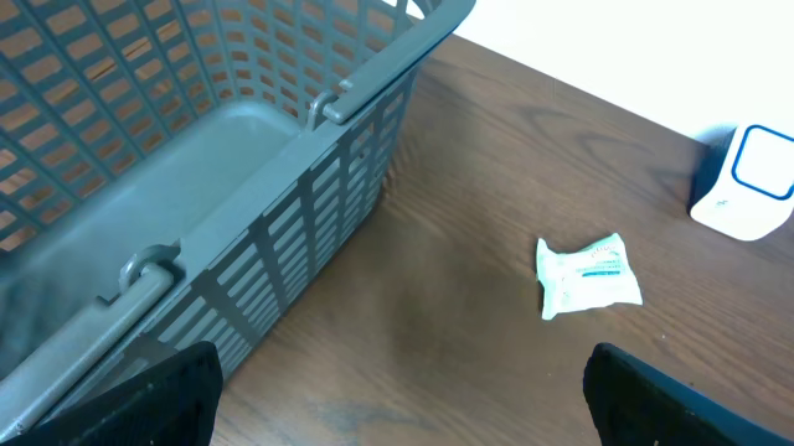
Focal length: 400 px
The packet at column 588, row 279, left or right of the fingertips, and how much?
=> Around 8.0 in to the right.
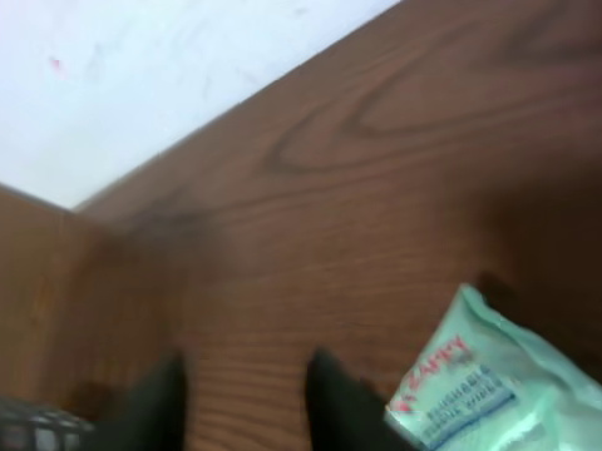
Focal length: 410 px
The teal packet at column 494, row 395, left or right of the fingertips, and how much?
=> Around 4.1 in to the right.
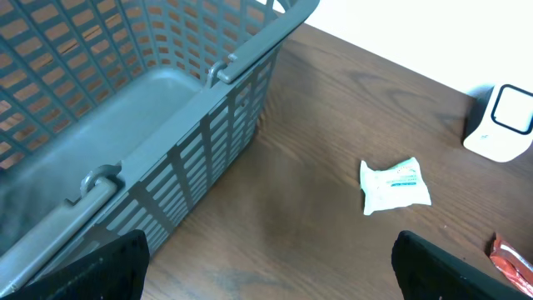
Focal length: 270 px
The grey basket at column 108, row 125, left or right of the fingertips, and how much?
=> Around 10.3 in to the left.
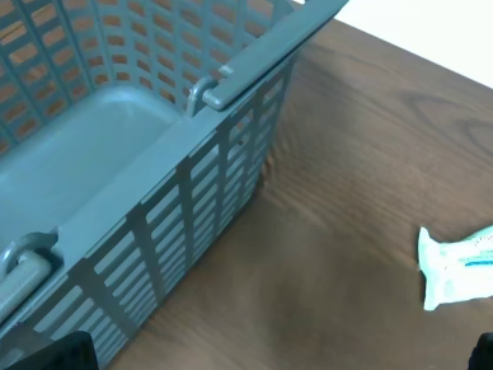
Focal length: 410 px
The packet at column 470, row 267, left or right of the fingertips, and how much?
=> Around 7.9 in to the right.
